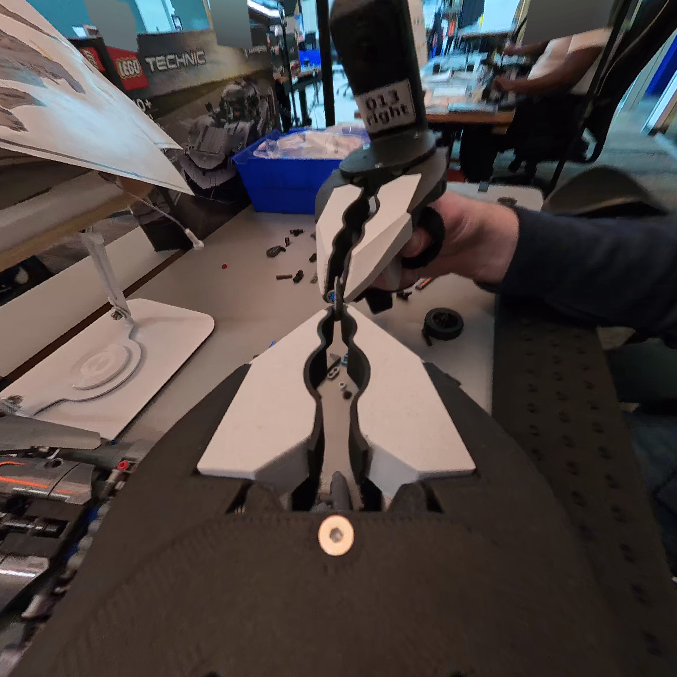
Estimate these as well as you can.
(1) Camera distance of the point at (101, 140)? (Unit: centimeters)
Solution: 23.8
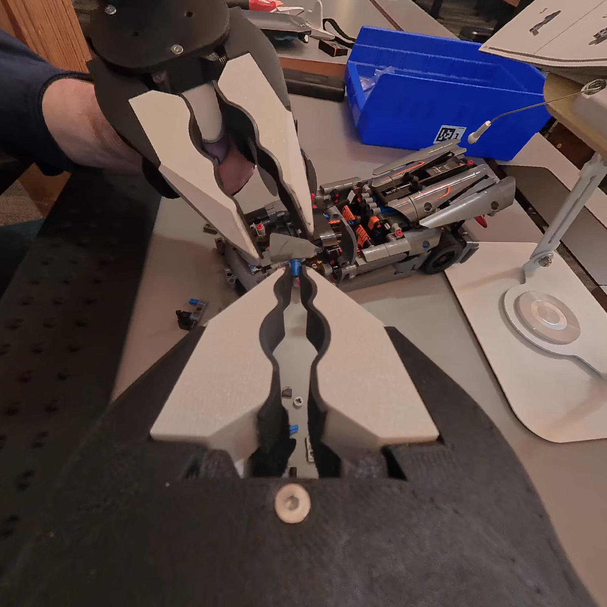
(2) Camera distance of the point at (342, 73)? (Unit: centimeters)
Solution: 60.0
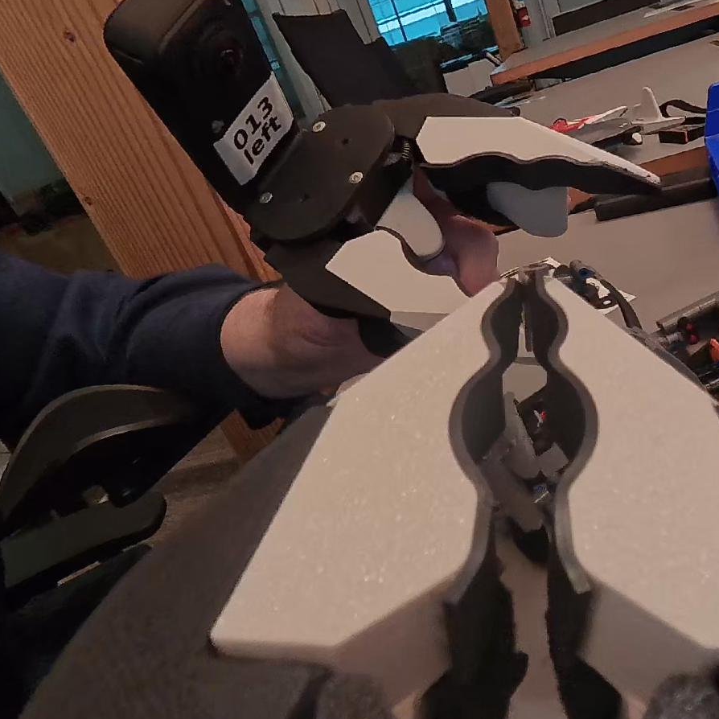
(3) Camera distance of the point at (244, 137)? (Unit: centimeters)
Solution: 27.2
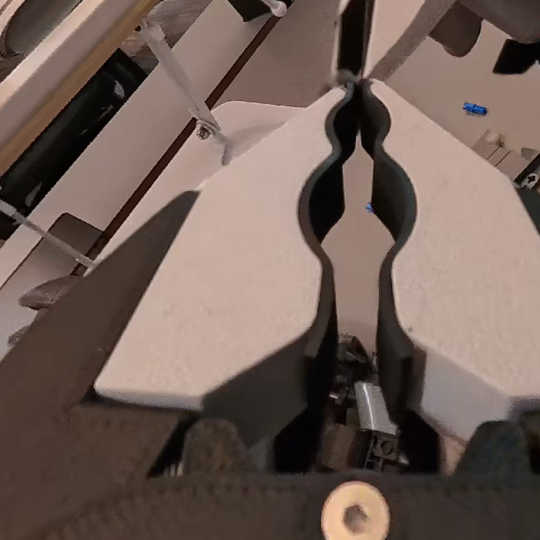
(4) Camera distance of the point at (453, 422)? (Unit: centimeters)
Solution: 7.3
